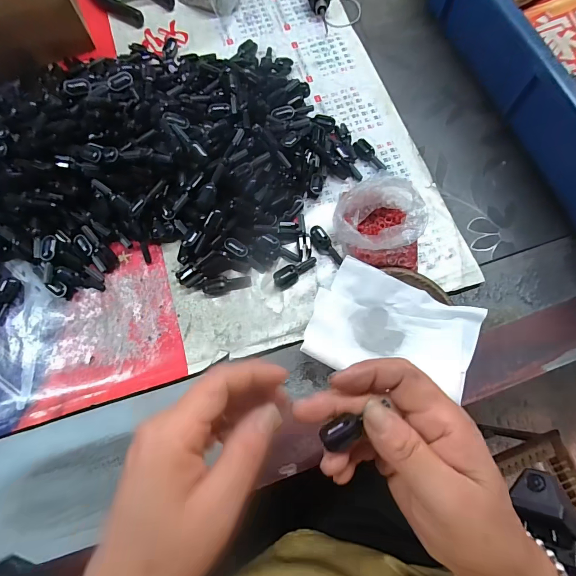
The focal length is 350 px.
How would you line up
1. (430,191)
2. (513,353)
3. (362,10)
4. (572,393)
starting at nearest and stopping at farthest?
(513,353) < (430,191) < (362,10) < (572,393)

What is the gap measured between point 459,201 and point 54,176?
1.244ft

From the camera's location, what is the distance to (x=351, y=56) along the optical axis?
0.401 m

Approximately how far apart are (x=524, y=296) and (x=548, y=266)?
0.043 m

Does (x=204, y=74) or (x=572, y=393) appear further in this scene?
(x=572, y=393)

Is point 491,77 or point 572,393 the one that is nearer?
point 491,77

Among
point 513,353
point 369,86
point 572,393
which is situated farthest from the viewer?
point 572,393

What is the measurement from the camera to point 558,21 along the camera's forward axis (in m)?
0.415

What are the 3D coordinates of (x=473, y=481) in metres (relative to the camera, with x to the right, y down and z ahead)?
(0.093, 0.097, 0.172)

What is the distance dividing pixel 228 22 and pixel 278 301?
1.166ft

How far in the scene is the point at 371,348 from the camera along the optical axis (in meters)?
0.288

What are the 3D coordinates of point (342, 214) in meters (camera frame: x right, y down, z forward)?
(0.046, -0.063, 0.297)

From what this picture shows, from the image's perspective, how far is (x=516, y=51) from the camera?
1.039 ft

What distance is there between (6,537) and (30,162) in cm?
29.6

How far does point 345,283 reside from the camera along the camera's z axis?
0.298 m

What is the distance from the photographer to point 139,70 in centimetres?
34.2

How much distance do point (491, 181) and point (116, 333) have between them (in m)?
0.392

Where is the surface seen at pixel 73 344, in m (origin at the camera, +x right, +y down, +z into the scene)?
(-0.187, 0.049, 0.300)

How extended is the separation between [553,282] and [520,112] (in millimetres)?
171

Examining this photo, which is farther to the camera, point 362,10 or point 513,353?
point 362,10

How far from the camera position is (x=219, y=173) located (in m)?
0.304

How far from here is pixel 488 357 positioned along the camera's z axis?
0.960ft

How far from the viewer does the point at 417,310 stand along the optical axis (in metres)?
0.296
